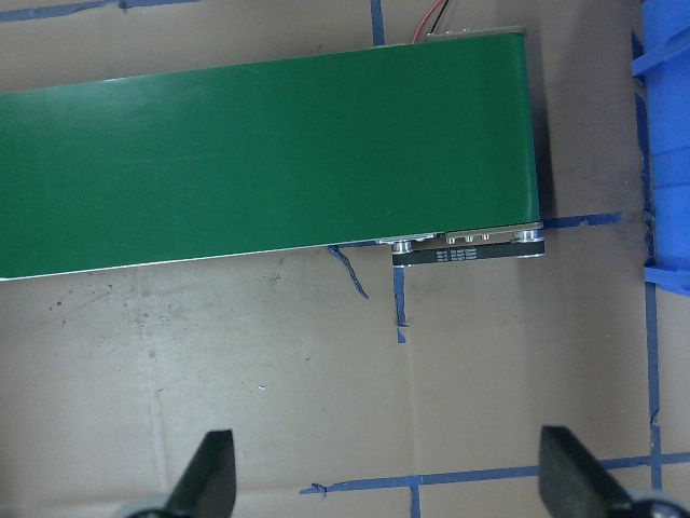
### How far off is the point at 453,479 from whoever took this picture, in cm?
49.1 centimeters from the camera.

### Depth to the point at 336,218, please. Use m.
It's about 0.403 meters away.

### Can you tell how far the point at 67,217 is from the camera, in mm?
Depth: 409 millimeters.

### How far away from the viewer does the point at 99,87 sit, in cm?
The depth is 40.0 centimeters.

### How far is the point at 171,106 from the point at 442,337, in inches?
Approximately 12.5 inches.

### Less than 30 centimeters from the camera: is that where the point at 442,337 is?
Nope

